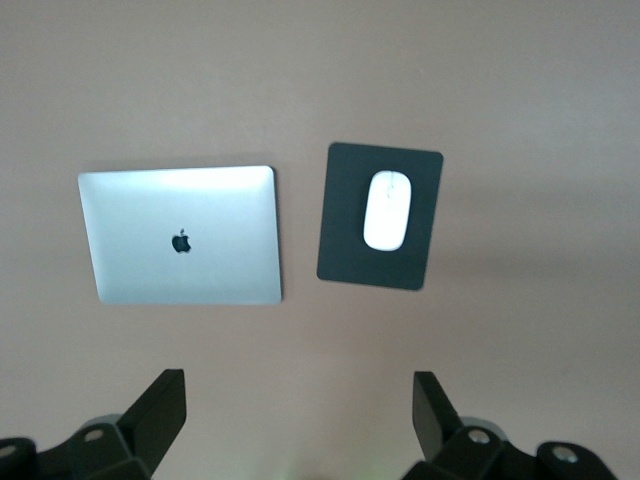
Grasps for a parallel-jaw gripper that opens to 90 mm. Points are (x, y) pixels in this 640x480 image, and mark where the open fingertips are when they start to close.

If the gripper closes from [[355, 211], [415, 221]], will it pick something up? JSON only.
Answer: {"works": true}

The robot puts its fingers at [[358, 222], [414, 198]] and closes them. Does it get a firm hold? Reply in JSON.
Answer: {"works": true}

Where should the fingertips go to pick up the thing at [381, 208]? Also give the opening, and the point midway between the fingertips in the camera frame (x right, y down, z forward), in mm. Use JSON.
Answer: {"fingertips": [[358, 208], [413, 212]], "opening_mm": 80, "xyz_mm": [92, -49, 566]}

